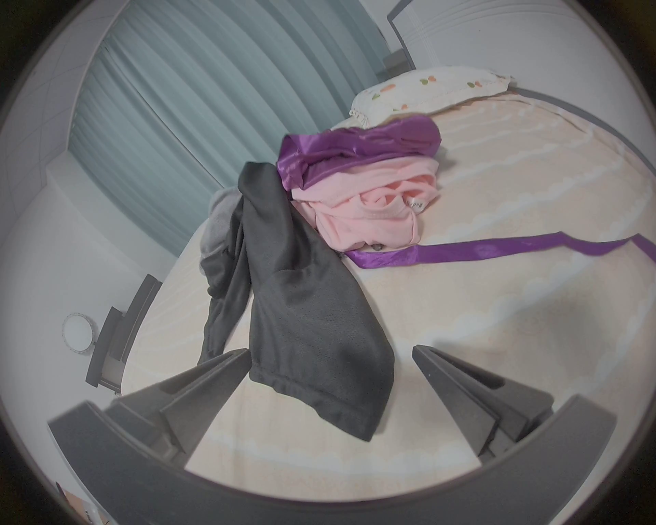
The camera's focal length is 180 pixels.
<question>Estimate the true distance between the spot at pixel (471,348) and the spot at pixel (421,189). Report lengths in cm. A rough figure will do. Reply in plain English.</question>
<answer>Roughly 15 cm.</answer>
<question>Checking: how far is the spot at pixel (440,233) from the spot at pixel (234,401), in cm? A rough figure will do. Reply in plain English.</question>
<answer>28 cm or so.</answer>
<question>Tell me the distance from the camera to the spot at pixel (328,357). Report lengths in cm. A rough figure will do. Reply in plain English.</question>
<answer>Its depth is about 12 cm.</answer>
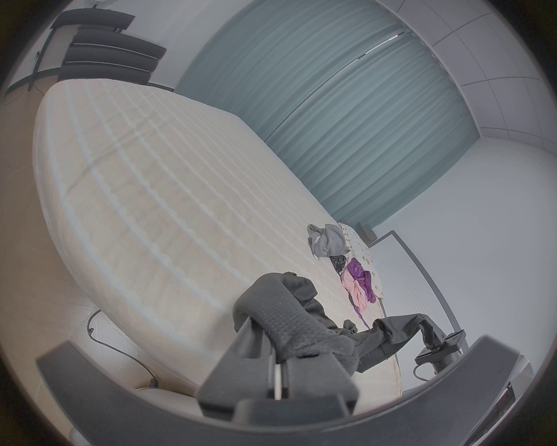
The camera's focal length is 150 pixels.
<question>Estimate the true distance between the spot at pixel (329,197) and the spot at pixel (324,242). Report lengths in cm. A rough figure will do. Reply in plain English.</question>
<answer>Roughly 125 cm.</answer>
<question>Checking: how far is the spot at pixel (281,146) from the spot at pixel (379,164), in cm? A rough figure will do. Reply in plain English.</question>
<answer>113 cm or so.</answer>
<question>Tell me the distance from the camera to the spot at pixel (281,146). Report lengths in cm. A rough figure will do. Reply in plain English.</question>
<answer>Its depth is about 158 cm.</answer>
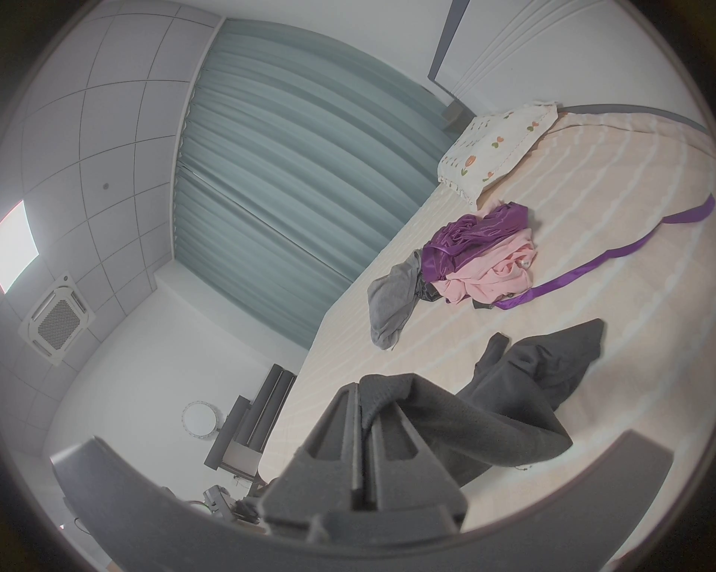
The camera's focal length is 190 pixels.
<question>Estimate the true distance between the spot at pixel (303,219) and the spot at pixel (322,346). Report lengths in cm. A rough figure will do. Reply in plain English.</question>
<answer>Roughly 115 cm.</answer>
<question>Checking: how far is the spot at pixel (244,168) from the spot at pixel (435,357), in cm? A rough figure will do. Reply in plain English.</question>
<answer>206 cm or so.</answer>
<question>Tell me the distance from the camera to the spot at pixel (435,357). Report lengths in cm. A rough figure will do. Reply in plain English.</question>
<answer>Its depth is about 37 cm.</answer>
